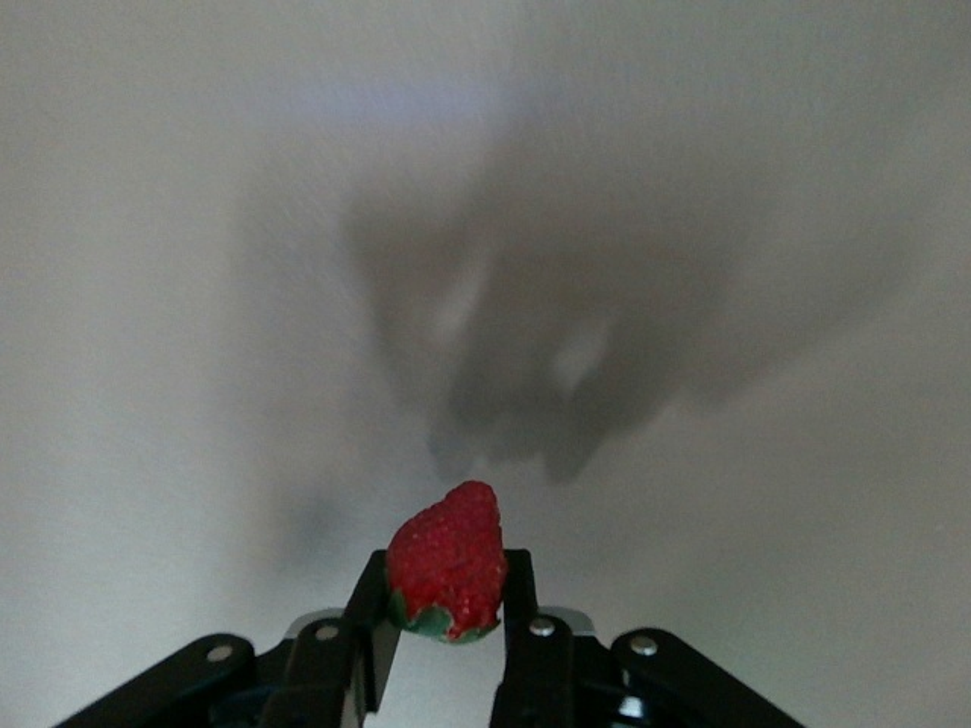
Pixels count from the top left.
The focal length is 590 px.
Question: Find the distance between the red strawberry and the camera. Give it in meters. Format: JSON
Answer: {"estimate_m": 0.133}

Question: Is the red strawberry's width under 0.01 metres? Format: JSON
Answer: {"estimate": false}

